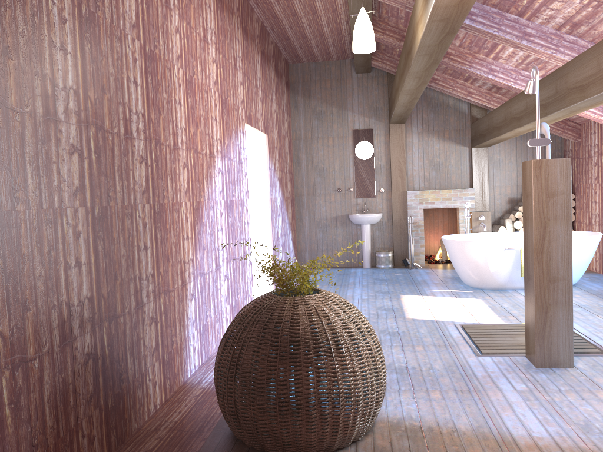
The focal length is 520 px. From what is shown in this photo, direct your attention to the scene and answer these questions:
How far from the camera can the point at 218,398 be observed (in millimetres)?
2801

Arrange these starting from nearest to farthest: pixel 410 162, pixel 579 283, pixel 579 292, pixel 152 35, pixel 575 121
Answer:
pixel 152 35 → pixel 579 292 → pixel 579 283 → pixel 575 121 → pixel 410 162

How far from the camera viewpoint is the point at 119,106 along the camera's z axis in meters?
2.93

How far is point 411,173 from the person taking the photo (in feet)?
29.8

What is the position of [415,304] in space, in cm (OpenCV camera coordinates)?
(130, 90, 597)

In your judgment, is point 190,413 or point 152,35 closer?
point 190,413

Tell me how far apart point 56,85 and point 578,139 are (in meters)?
7.85

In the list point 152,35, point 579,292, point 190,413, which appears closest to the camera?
point 190,413

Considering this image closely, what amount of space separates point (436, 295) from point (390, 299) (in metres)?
0.60

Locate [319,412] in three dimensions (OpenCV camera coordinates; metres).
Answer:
(0.09, 0.90, 2.52)

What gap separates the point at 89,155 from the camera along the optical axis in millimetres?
2597

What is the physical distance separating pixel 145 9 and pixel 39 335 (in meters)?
2.18

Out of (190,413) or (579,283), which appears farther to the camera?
(579,283)

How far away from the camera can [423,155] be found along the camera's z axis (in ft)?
29.7

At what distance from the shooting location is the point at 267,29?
23.8ft

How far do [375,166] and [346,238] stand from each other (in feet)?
4.44

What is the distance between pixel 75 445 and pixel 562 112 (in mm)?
4795

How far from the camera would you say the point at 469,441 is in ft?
8.82

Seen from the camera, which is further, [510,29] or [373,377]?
[510,29]

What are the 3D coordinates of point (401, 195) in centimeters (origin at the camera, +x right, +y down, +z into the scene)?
(173, -54, 904)

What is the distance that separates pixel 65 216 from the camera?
7.79 feet

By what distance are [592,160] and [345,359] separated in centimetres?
668

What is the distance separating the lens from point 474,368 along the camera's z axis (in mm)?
3762
